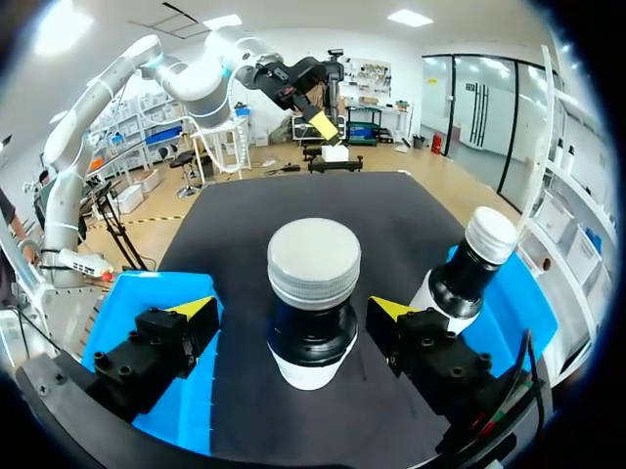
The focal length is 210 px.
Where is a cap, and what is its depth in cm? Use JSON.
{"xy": [314, 253], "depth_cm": 8.1}
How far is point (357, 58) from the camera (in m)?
3.040
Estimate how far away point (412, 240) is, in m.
0.371
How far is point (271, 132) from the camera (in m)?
3.781
